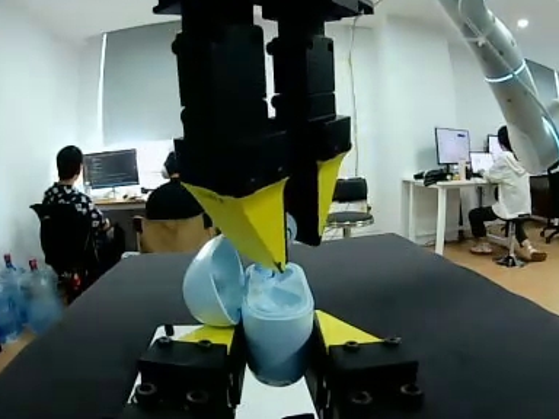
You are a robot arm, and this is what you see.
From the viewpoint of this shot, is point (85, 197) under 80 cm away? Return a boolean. false
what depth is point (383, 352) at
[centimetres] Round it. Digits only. 8
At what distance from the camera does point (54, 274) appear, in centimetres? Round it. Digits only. 152
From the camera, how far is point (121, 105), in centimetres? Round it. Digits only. 263
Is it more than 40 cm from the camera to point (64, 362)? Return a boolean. false
